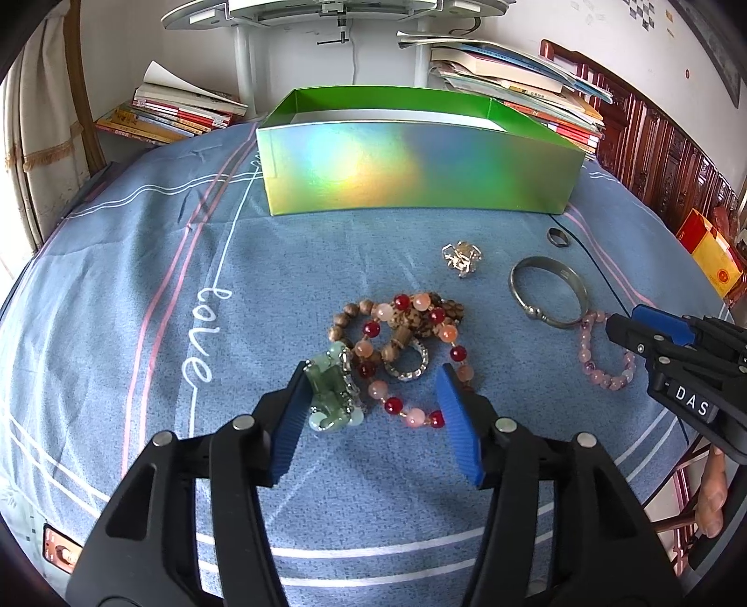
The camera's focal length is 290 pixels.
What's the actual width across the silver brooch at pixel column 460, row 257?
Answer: 21 mm.
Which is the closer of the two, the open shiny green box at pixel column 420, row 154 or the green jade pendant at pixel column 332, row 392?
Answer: The green jade pendant.
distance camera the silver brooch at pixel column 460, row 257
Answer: 162 mm.
